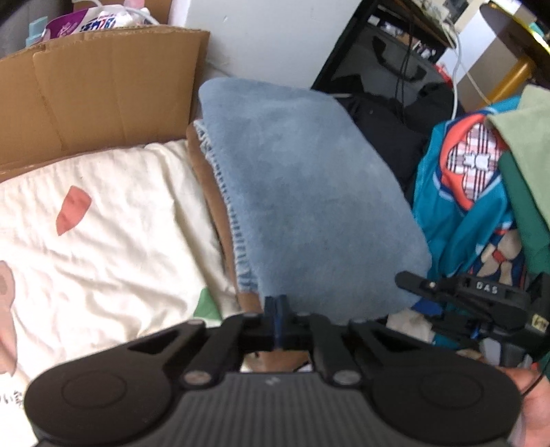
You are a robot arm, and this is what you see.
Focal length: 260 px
**From the camera's point of view, which is nearer: the teal patterned garment near <461, 206> or the cardboard box near <96, 92>?**
The cardboard box is the nearer one.

**the blue garment near <309, 192> vs the spot at <402, 216>, which is further away**
The spot at <402, 216> is further.

**Depth reading at the cream printed sheet near <102, 220>?**
The cream printed sheet near <102, 220> sits about 27.3 cm away.

**How far is the white wall near <268, 37> from me, looking through this camera?**
That's 27.0 cm.

**Could you estimate how far the spot at <151, 90> is from the camera?**
The spot at <151, 90> sits about 26.9 cm away.

**The spot at <285, 181> vs the spot at <227, 360>: is the first one farther from the camera?**
yes

